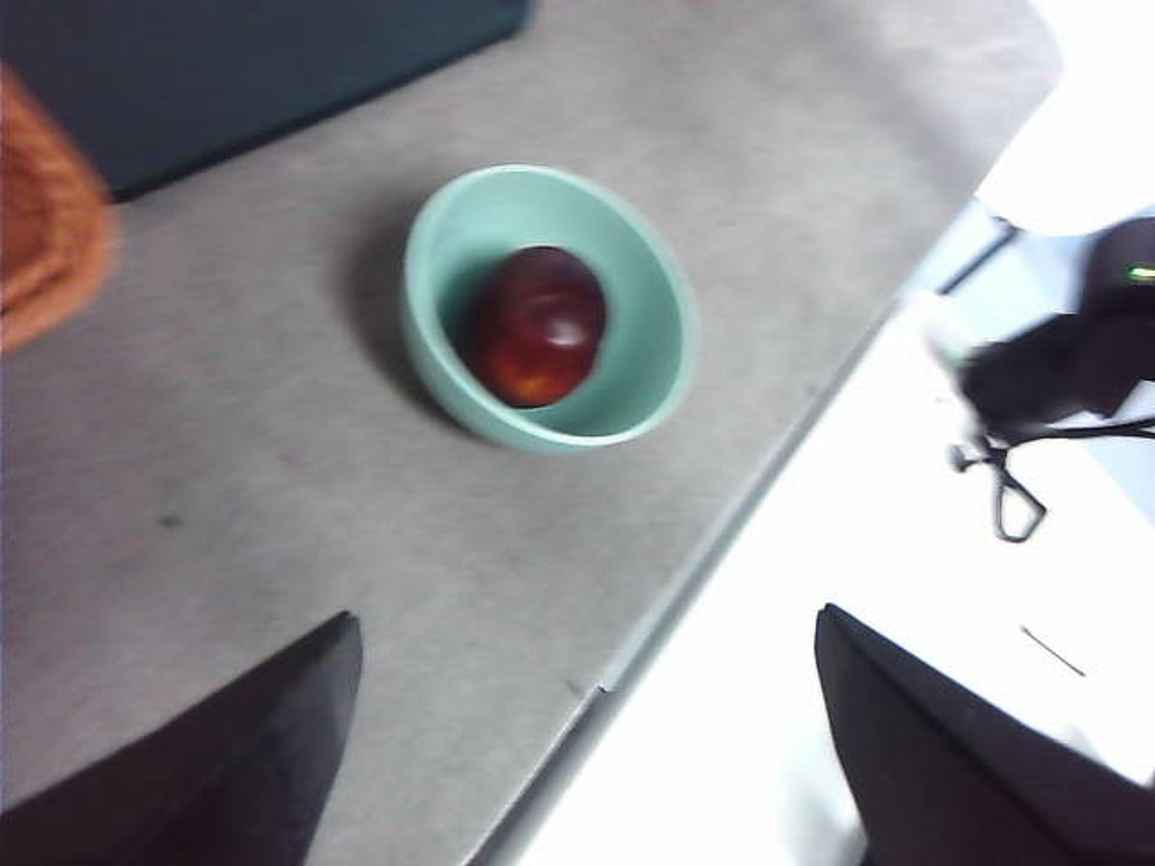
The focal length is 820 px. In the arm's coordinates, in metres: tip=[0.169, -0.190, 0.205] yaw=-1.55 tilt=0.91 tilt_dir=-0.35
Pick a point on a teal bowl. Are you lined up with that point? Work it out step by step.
Teal bowl: pixel (495, 211)
Going straight down, the gripper lands at: (357, 757)
Offset right in the image ≈ 0.022 m
Offset up in the image ≈ 0.210 m
Image right, in the arm's axes = (cos(yaw), sin(yaw)) = (cos(-1.55), sin(-1.55)) = (0.021, -1.000)
Image up, in the arm's axes = (-sin(yaw), cos(yaw)) = (1.000, 0.021)
Move = offset right × image right + offset up × image up = 0.022 × (0.021, -1.000) + 0.210 × (1.000, 0.021) = (0.210, -0.018) m
Target = tip + move = (0.169, -0.190) + (0.210, -0.018) = (0.379, -0.208) m
Length of the move = √(0.210² + (-0.018)²) = 0.211 m
Lined up (within 0.02 m)? 0.211 ≥ 0.02, so no
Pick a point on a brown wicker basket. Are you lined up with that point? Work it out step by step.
Brown wicker basket: pixel (55, 208)
Going straight down, the gripper lands at: (357, 757)
Offset right in the image ≈ -0.114 m
Offset up in the image ≈ 0.132 m
Image right, in the arm's axes = (cos(yaw), sin(yaw)) = (cos(-1.55), sin(-1.55)) = (0.021, -1.000)
Image up, in the arm's axes = (-sin(yaw), cos(yaw)) = (1.000, 0.021)
Move = offset right × image right + offset up × image up = -0.114 × (0.021, -1.000) + 0.132 × (1.000, 0.021) = (0.130, 0.117) m
Target = tip + move = (0.169, -0.190) + (0.130, 0.117) = (0.299, -0.073) m
Length of the move = √(0.130² + 0.117²) = 0.175 m
Lined up (within 0.02 m)? 0.175 ≥ 0.02, so no
